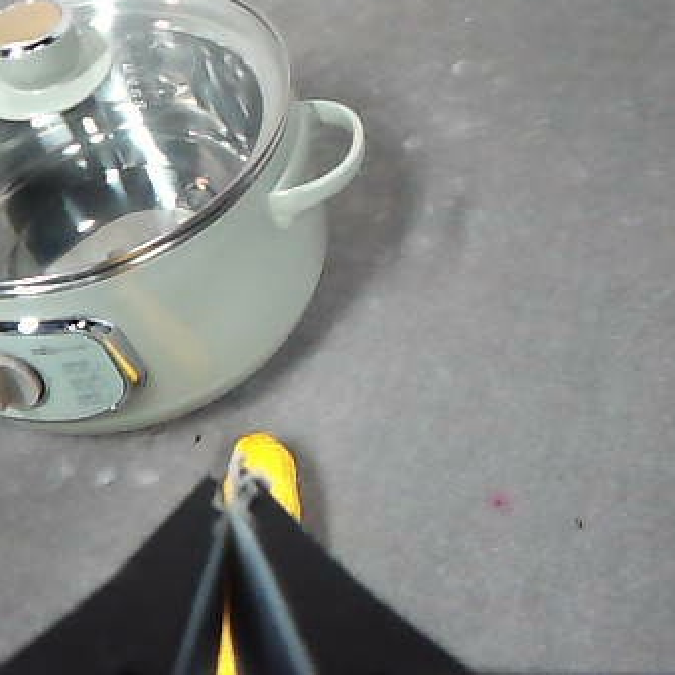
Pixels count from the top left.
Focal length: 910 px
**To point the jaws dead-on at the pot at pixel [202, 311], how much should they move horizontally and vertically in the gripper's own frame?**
1.7 cm left; 7.9 cm down.

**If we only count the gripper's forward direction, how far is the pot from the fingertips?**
Approximately 28.7 cm.

